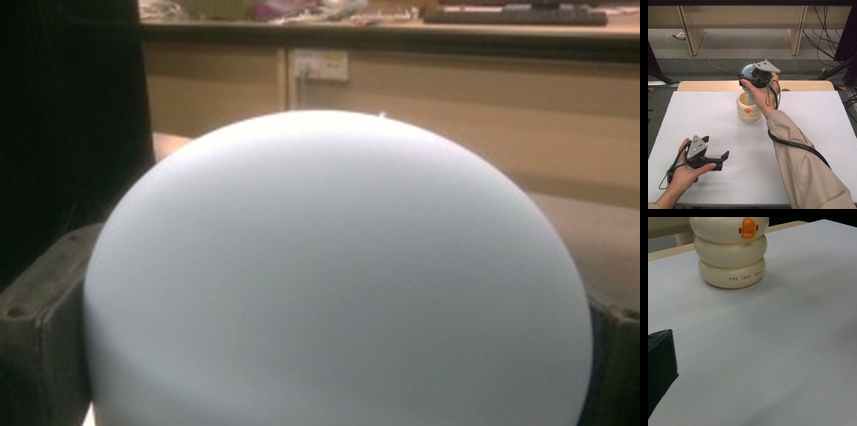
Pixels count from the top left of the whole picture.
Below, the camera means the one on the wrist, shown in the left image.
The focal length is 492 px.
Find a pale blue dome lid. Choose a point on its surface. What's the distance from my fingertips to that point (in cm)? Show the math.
Where the fingertips would meet: at (292, 244), depth ≈ 11.2 cm
Pale blue dome lid: at (338, 310), depth ≈ 6.3 cm
Ahead = object depth - fingertip depth = 6.3 - 11.2 = -4.9 cm
Right of the fingertips ≈ 0.2 cm
Down from the fingertips ≈ 0.6 cm
Total distance = √(ahead² + right² + down²) = √((-4.9)² + 0.2² + 0.6²) = 4.9 cm
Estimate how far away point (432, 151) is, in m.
0.071
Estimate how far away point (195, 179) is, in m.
0.072
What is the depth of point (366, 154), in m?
0.069
